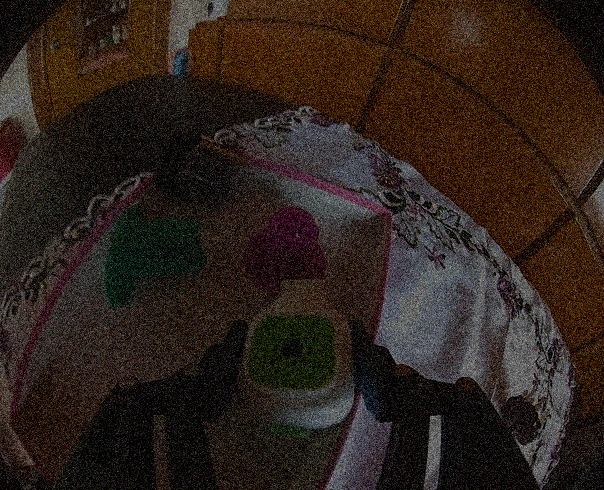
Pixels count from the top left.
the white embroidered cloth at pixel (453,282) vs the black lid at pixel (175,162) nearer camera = the black lid
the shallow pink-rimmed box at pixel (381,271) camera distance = 14.1 cm
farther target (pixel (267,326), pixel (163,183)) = pixel (163,183)
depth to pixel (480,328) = 17.1 cm
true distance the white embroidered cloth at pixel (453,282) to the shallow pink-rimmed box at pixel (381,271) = 11.2 cm
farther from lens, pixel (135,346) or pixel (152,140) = pixel (152,140)
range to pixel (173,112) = 28.2 cm
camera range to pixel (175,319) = 12.6 cm
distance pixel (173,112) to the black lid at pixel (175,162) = 25.0 cm
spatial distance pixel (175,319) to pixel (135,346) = 3.3 cm
